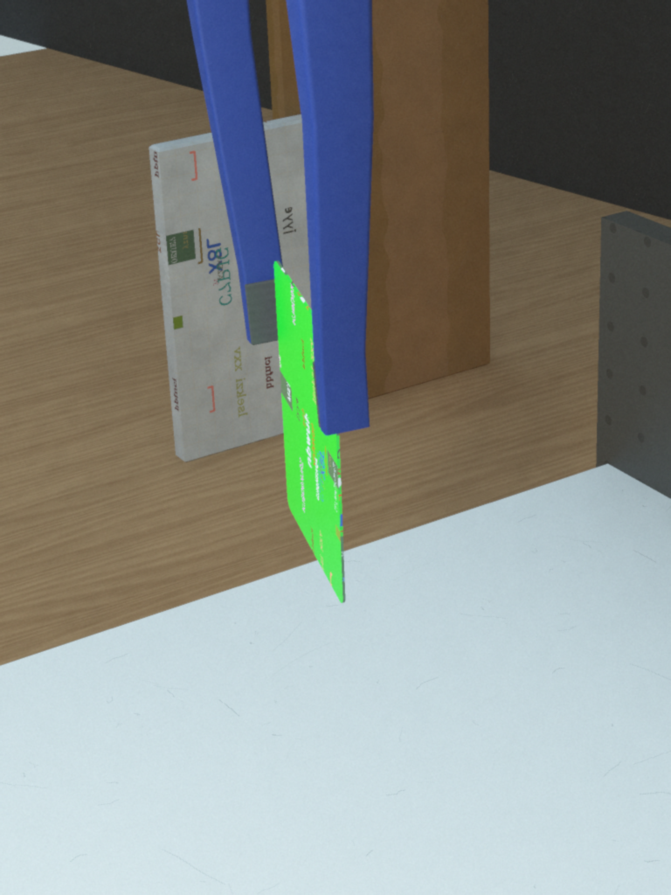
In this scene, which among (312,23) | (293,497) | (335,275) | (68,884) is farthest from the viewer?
(68,884)

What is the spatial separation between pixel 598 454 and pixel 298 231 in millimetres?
1595

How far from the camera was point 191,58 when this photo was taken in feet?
15.568

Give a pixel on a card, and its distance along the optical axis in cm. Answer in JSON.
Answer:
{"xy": [307, 439], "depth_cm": 53.3}

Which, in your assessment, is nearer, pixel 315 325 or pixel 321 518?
pixel 315 325

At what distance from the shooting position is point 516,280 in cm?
343.1

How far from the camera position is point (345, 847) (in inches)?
33.68

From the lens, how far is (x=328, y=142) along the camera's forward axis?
0.436 m

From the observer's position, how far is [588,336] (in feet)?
10.417

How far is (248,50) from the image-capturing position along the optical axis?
0.533 metres

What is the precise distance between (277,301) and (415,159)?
236.2 cm

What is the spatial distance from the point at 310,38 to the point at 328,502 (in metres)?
0.147

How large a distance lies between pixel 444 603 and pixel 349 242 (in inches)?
24.11

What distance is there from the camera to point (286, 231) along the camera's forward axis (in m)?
2.741

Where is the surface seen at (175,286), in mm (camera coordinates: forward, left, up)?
(2674, 230, 231)

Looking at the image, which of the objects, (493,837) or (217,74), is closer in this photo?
(217,74)

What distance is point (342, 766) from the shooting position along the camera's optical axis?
91.3 cm

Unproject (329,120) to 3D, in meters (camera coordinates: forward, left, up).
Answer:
(0.433, 0.001, 0.076)
